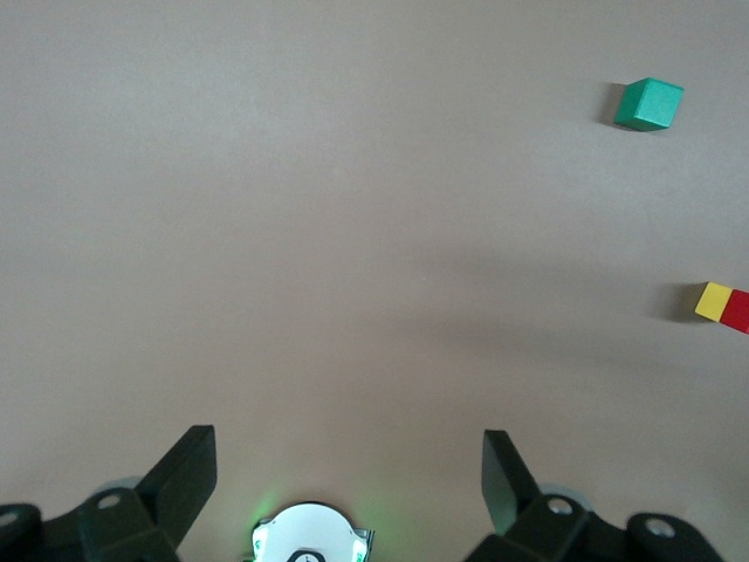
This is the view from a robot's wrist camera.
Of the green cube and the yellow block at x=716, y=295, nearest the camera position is the green cube.
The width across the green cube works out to 2.5 inches.
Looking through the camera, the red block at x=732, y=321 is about 24.3 inches away.
